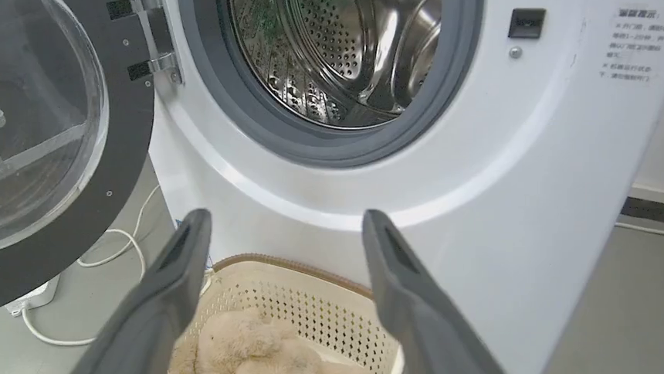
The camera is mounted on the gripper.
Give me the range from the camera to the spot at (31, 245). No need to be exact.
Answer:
Approximately 0.41 metres
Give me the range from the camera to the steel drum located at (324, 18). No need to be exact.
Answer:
Approximately 0.72 metres
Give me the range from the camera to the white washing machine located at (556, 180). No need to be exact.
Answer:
Approximately 0.34 metres
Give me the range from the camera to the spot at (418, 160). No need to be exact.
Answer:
Approximately 0.41 metres
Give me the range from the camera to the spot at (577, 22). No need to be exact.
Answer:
Approximately 0.29 metres
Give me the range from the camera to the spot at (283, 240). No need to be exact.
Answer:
Approximately 0.56 metres
